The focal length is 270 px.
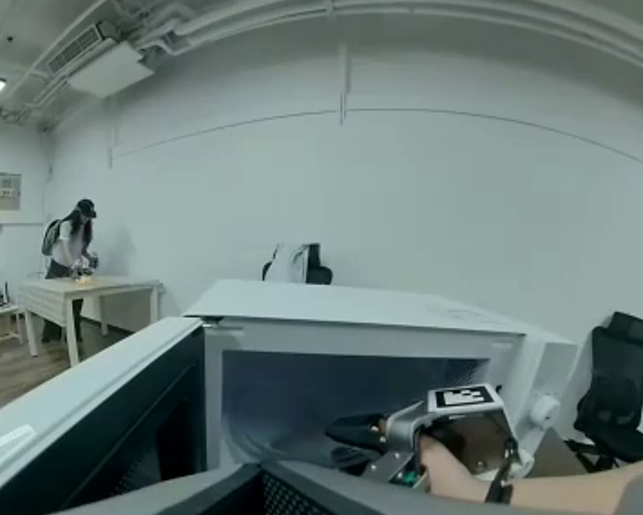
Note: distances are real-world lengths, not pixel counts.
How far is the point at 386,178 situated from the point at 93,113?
368.3cm

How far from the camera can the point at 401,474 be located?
174 mm

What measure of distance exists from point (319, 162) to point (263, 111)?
2.191 ft

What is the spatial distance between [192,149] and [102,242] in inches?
64.54

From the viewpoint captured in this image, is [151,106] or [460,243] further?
[151,106]

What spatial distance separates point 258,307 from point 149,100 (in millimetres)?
3348

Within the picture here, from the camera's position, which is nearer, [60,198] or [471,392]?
[471,392]

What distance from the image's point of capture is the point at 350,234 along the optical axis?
196.9 cm

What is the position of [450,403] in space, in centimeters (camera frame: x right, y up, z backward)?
(12.3, -12.4, -22.4)

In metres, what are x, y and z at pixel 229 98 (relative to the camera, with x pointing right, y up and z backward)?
(-0.723, 1.420, -2.259)

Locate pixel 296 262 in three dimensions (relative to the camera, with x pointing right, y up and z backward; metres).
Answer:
(-0.165, -0.027, -1.844)

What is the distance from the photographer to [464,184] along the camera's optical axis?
1.80 metres

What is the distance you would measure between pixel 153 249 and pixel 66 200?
2.10 m

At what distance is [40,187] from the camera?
9.595 ft

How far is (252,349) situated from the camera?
0.680 feet

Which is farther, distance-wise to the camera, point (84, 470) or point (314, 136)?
point (314, 136)

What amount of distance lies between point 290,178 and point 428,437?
2054 mm

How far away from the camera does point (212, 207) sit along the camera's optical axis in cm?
226.4

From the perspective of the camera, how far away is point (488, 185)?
1760mm

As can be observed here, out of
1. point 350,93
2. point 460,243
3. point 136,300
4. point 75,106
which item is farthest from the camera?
point 75,106

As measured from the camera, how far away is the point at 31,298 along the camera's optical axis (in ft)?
5.22

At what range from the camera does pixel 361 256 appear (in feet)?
6.37

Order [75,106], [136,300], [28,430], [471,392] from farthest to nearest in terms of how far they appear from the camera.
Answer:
[75,106], [136,300], [471,392], [28,430]
